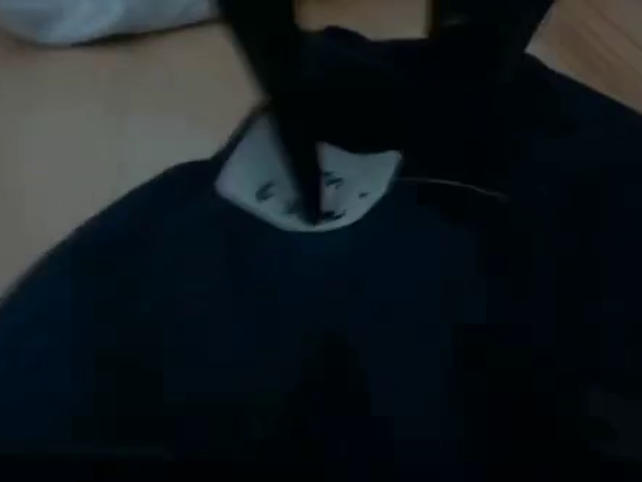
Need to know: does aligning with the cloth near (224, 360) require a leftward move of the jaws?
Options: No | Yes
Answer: Yes
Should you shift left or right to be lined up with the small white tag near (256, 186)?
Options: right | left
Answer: left
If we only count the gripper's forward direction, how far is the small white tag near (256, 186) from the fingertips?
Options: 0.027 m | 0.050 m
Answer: 0.050 m
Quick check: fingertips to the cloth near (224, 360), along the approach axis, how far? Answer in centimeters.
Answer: 0.6 cm
